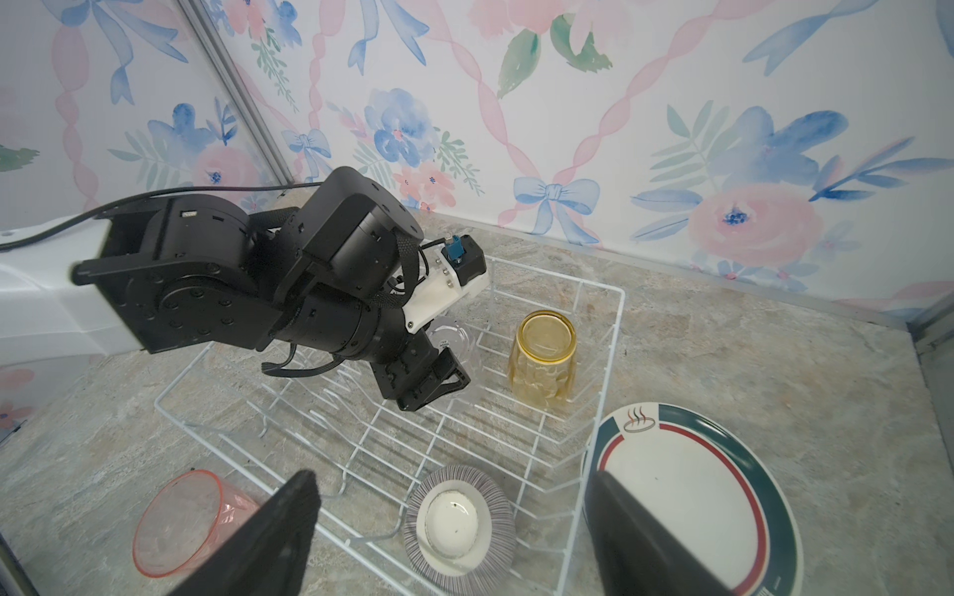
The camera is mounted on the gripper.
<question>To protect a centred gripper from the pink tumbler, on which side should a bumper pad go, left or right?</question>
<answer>left</answer>
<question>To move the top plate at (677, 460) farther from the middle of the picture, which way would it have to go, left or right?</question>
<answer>right</answer>
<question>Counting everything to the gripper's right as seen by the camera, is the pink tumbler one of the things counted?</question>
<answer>no</answer>
